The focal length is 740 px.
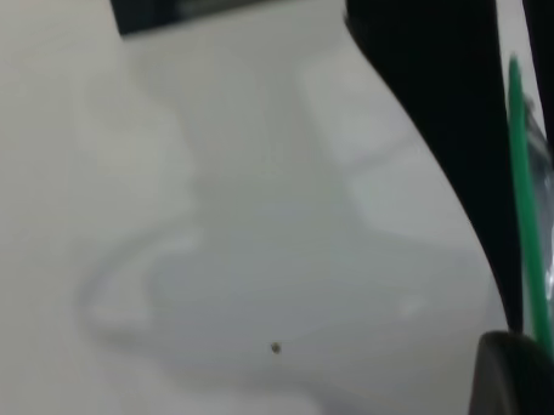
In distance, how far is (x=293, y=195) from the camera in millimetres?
328

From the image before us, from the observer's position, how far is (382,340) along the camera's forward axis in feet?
0.99

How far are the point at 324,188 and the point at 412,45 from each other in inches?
8.01

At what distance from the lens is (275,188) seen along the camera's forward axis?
12.97 inches

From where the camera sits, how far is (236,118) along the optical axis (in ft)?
1.13

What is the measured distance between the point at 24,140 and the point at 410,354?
0.631 ft

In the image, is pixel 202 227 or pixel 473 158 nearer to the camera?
pixel 473 158

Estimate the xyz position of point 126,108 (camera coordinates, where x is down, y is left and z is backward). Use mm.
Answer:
(-46, 70, -344)

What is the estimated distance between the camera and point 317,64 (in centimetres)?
35.9

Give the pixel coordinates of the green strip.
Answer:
(526,197)

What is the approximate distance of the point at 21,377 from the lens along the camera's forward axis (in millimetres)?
287

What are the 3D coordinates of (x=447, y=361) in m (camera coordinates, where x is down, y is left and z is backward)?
(0.061, -0.068, -0.298)

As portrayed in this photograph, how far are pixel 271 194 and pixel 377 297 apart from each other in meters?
0.07

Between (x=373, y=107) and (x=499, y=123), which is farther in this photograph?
(x=373, y=107)

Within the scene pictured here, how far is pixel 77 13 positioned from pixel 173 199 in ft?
0.37

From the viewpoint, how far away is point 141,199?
32.4 cm

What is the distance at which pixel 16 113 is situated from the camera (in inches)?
13.41
